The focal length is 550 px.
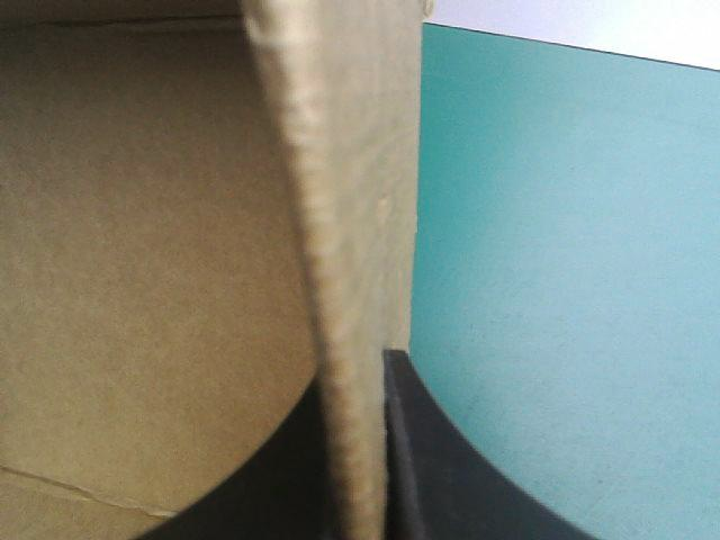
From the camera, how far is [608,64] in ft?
1.441

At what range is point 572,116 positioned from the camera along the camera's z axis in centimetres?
42.6

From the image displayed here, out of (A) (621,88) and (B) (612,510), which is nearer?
(B) (612,510)

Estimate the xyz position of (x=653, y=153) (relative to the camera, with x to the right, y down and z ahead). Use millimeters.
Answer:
(208, -64, 396)

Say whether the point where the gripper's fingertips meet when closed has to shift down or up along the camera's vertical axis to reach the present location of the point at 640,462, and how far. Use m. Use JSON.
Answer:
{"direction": "down", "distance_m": 0.091}

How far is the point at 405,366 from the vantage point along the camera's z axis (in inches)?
4.31

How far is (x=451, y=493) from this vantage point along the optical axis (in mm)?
69

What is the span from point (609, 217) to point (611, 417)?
0.134 m

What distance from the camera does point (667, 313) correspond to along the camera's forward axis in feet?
1.134

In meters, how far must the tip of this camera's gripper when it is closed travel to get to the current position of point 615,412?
0.263

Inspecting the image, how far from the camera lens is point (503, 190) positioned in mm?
411

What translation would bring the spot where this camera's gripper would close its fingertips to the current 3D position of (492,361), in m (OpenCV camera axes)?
(0.084, 0.044, 0.235)

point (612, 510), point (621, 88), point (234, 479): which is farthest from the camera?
point (621, 88)

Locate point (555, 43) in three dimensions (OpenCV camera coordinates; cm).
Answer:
(16.1, -16.5, 46.1)

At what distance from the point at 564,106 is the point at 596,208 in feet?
0.306

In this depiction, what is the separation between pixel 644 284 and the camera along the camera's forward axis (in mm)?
357

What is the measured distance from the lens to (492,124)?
0.439m

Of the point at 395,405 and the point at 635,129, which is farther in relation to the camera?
the point at 635,129

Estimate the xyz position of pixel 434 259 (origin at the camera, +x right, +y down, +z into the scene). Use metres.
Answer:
(0.055, 0.011, 0.399)

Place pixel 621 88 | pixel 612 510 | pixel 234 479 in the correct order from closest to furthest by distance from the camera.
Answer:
pixel 234 479
pixel 612 510
pixel 621 88

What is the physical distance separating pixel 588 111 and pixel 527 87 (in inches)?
2.08

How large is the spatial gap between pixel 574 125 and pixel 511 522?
406mm

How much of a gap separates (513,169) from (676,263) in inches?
4.95

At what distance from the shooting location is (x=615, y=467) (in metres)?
0.316

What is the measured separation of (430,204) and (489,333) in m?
0.109

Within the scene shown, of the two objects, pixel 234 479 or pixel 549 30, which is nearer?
pixel 234 479

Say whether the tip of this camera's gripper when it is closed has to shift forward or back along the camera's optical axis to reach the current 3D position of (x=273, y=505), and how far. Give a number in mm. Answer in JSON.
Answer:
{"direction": "back", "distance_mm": 57}
